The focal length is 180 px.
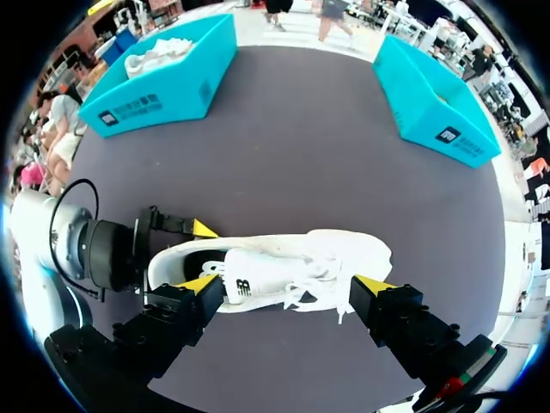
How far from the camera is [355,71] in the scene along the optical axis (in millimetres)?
358

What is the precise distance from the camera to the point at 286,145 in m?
0.29

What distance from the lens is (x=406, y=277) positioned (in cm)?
25.3

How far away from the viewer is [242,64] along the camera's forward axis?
33.7 centimetres

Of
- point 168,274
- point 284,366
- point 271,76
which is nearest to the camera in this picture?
point 168,274

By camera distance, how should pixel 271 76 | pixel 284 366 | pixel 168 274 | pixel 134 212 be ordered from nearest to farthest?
pixel 168 274 → pixel 284 366 → pixel 134 212 → pixel 271 76

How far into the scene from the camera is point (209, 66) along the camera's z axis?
0.788 feet

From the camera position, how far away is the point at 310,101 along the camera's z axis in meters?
0.32

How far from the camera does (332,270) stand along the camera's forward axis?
0.590 ft

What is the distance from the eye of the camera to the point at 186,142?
0.28 meters

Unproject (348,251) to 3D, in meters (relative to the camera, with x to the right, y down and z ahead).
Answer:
(0.068, 0.044, 0.190)

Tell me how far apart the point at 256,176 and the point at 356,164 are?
0.556 ft

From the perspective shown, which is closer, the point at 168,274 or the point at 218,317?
the point at 168,274

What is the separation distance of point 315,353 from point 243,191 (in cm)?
28.1

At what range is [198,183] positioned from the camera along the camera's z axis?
265 mm

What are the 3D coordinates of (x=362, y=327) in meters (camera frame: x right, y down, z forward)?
(0.122, 0.188, 0.232)

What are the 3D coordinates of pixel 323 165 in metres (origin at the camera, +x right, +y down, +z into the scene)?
(0.059, -0.075, 0.285)

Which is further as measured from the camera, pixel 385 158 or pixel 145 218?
pixel 385 158

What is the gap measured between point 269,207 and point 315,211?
6.9 centimetres

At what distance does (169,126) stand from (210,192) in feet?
0.63

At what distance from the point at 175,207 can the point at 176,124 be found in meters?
0.18

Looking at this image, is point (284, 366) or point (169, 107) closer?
point (284, 366)

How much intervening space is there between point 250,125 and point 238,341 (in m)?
0.36
